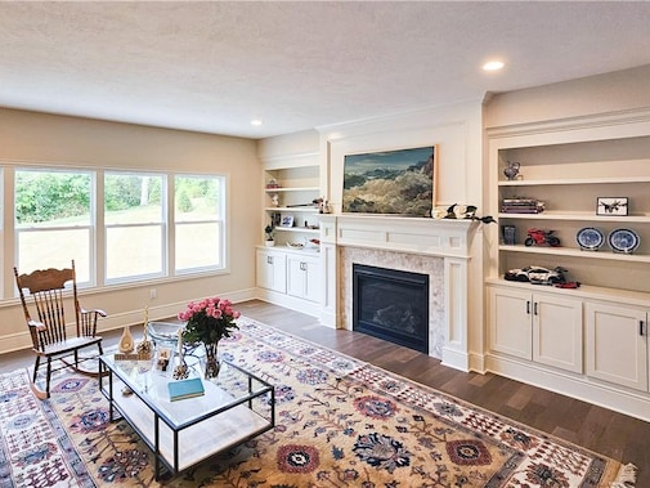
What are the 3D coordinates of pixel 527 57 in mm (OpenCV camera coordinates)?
(1395, -1300, 2858)

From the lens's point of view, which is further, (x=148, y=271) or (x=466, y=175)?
(x=148, y=271)

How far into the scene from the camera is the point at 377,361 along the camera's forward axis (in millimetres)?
4068

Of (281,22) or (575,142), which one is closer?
(281,22)

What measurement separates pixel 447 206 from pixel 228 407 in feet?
9.61

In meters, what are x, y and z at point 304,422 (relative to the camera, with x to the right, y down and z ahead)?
(-0.16, 1.30, 2.84)

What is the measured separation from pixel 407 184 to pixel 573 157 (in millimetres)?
1494

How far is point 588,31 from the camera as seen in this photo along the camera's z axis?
247 centimetres

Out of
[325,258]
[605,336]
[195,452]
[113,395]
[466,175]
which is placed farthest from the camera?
[325,258]

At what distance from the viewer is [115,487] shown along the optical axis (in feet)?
6.90

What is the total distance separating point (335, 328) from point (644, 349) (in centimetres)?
299

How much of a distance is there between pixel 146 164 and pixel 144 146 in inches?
9.3

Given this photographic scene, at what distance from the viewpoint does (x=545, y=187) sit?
153 inches

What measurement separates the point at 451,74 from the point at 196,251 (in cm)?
423

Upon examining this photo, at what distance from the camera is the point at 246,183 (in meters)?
6.26

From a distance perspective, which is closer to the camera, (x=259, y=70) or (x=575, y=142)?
(x=259, y=70)

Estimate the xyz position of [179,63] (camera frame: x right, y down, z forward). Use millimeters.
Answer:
(-1071, -1322, 2791)

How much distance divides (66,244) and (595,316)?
5453 millimetres

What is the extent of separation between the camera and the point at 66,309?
4426 millimetres

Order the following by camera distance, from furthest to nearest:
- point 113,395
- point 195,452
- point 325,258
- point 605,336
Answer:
point 325,258
point 605,336
point 113,395
point 195,452

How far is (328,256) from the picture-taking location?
5218 millimetres

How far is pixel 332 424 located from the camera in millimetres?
2843

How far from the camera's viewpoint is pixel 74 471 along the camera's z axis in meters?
2.21
